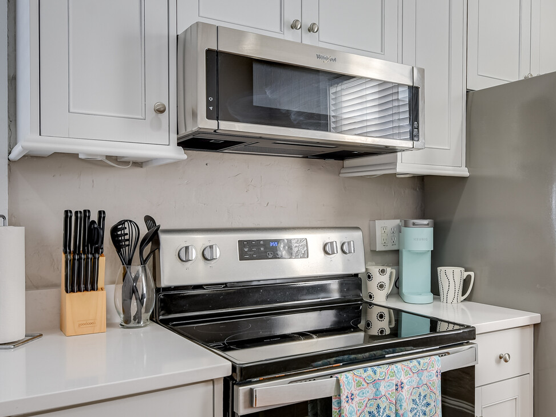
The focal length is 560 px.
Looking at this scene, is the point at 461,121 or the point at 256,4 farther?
the point at 461,121

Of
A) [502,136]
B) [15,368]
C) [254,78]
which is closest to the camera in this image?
[15,368]

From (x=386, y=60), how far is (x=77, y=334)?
1.30 m

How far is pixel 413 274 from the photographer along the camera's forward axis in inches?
84.6

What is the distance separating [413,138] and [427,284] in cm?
62

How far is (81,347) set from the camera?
5.02ft

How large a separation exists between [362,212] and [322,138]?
66 centimetres

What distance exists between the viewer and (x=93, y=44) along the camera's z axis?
155 centimetres

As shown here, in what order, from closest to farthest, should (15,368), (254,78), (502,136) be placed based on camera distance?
1. (15,368)
2. (254,78)
3. (502,136)

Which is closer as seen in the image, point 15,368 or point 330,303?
point 15,368

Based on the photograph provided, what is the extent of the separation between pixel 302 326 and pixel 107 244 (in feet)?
2.18

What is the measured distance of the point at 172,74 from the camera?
164cm

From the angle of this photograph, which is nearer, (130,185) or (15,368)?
(15,368)

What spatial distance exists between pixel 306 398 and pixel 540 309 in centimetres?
96

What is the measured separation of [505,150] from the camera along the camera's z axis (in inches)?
77.5

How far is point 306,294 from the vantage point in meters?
2.03

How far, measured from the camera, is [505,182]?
6.45 feet

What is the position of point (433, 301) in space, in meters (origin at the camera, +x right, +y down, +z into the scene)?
(0.63, 0.37, 2.18)

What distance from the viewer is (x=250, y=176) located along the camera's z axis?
2064mm

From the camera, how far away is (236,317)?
6.24ft

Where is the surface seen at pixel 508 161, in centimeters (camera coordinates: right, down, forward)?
(85, -17, 195)

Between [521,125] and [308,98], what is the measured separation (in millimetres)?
801

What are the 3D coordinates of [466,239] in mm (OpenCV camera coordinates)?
(758, 125, 2153)
